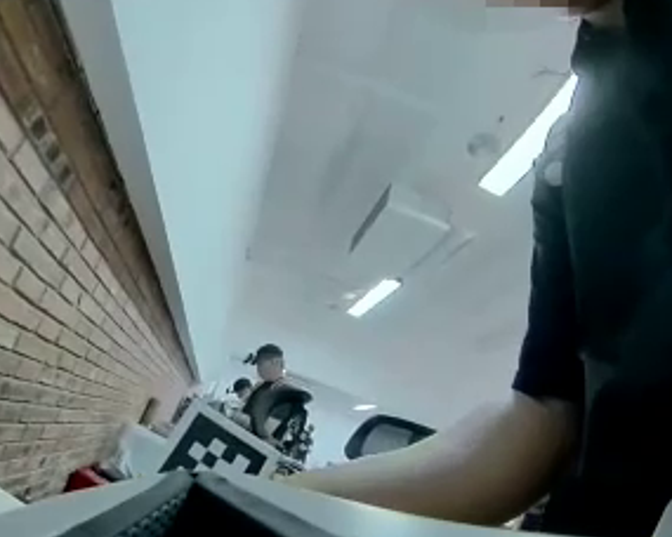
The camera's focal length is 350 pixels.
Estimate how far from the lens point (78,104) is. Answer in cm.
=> 55.5
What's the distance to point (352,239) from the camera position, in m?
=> 3.808
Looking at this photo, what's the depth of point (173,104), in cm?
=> 70.6
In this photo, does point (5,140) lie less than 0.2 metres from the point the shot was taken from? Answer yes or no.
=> No.
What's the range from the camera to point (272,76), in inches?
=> 70.6
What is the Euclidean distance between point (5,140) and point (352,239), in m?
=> 3.484
